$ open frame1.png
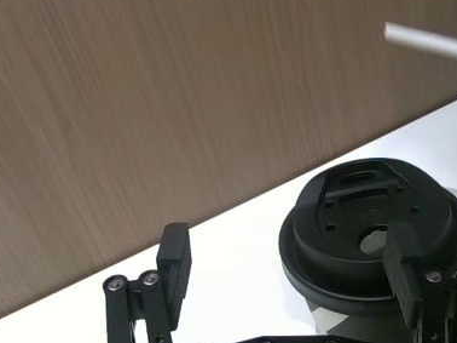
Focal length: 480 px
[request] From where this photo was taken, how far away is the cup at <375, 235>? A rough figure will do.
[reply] Depth: 20 centimetres.
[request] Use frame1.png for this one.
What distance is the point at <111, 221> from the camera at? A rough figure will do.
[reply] Maybe 40 centimetres.
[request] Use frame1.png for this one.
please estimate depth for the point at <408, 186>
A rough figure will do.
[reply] The camera is 22 centimetres from the point at <408, 186>.
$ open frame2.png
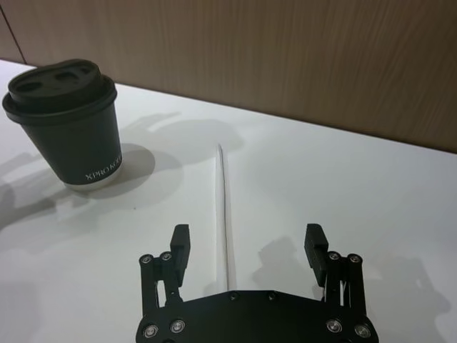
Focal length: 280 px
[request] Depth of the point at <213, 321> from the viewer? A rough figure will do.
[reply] Around 10 centimetres.
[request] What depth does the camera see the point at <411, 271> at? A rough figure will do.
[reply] Roughly 23 centimetres from the viewpoint.
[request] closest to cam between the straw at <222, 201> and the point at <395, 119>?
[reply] The straw at <222, 201> sits closer.
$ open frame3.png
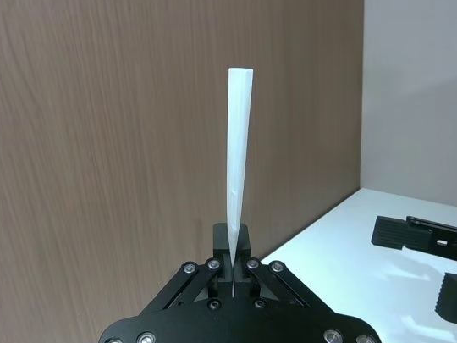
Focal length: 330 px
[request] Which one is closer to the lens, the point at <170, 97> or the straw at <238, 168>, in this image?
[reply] It looks like the straw at <238, 168> is nearer.
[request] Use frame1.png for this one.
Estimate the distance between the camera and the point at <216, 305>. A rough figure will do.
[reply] Approximately 35 centimetres.
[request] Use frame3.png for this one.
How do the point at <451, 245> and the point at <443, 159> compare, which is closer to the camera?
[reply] Looks like the point at <451, 245>.
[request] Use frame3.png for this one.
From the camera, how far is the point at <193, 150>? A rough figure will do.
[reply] It's roughly 42 centimetres from the lens.
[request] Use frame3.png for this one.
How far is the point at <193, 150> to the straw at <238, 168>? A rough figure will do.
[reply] I'd say 27 centimetres.
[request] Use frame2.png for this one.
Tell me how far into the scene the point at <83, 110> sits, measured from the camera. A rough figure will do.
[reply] 22 centimetres, roughly.
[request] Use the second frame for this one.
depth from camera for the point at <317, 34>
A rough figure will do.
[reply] It's 32 centimetres away.
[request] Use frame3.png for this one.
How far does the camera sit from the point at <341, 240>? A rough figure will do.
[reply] About 61 centimetres from the camera.
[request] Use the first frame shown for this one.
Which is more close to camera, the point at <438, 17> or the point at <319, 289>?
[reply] Closer: the point at <319, 289>
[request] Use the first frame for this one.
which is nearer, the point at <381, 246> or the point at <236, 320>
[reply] That would be the point at <381, 246>.
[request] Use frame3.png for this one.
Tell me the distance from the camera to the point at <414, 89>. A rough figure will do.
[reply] 64 centimetres or so.
